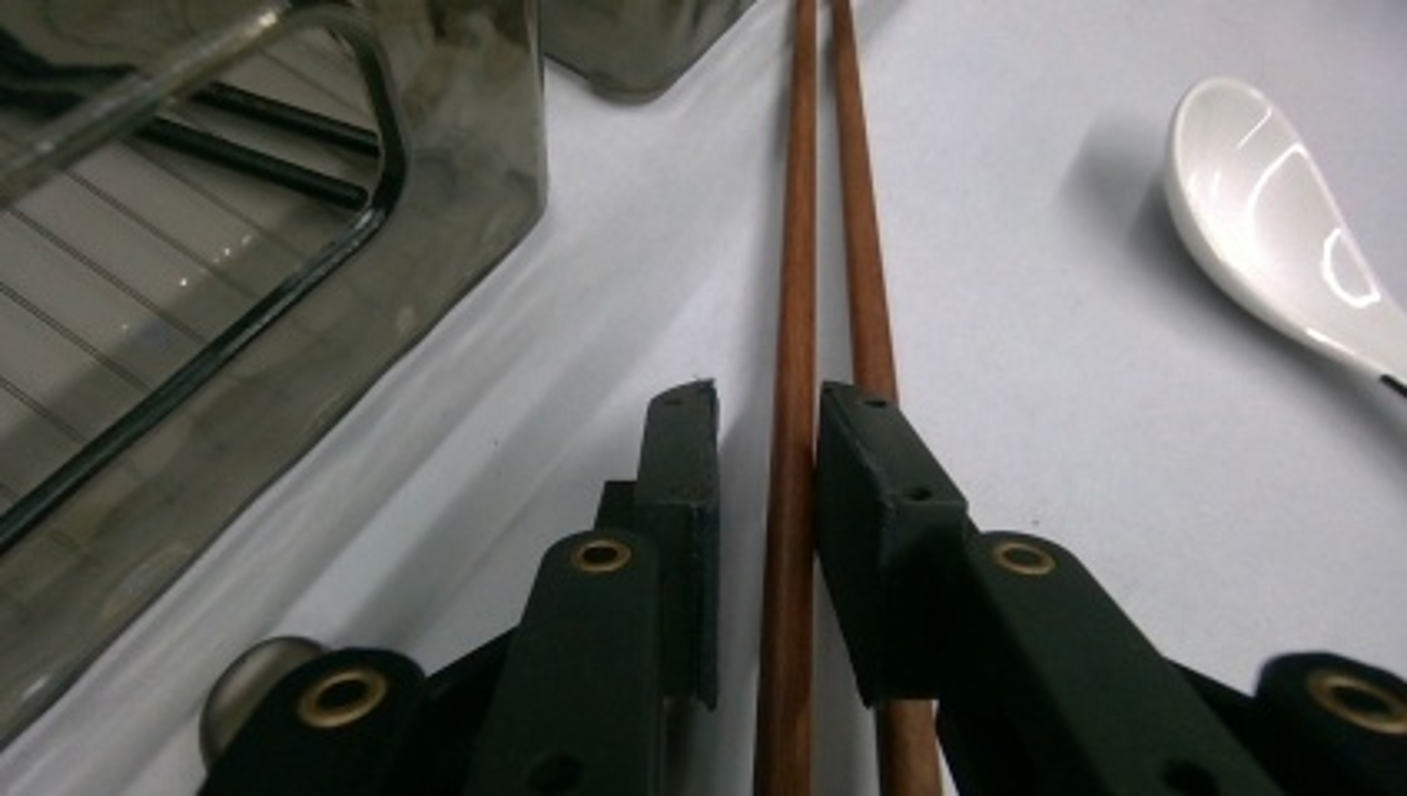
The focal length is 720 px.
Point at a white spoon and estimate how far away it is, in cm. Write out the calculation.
Location: (1259, 220)
Opposite edges: (1188, 98), (1345, 364)
Apparent span = sqrt((1345 - 1188)**2 + (364 - 98)**2) = 309 px
Physical span ~ 6.1 cm
Depth = focal length * physical span / apparent span = 720 * 6.1 / 309 = 14.2 cm
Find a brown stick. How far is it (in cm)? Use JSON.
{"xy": [907, 737], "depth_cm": 8.0}
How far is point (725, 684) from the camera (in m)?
0.09
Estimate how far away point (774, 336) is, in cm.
13.3
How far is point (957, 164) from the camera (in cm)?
16.0
